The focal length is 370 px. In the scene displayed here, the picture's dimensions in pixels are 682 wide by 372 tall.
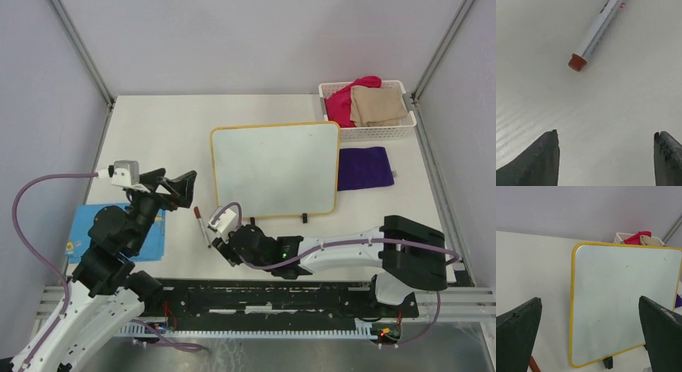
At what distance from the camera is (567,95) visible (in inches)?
9.16

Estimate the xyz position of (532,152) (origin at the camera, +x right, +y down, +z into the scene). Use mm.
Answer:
(-18, 19, 118)

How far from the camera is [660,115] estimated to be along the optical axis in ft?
0.75

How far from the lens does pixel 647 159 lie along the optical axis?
0.23 m

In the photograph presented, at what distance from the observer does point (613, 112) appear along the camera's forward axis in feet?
0.75

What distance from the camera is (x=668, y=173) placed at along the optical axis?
0.11 m

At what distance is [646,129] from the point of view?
0.747 feet

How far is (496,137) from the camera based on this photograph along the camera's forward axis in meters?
0.23

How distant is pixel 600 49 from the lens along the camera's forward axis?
236mm

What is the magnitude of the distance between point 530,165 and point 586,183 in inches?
4.93

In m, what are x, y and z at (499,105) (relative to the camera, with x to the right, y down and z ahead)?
(-0.055, 0.008, 0.234)

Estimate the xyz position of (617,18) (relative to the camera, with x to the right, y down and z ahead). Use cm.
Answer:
(1.9, -4.8, 23.9)

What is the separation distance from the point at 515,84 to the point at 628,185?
0.308ft

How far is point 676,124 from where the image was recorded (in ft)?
0.74

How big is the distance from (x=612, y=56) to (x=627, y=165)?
6.9cm

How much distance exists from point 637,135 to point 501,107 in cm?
8.6
